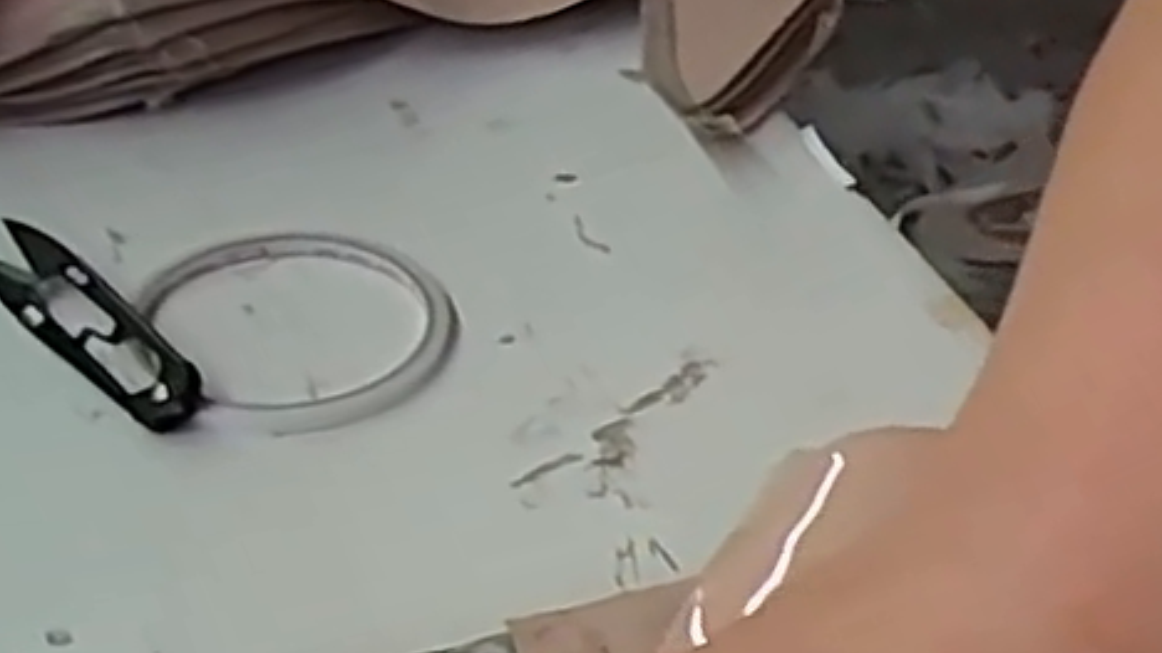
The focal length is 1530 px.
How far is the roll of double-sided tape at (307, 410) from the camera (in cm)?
40.5
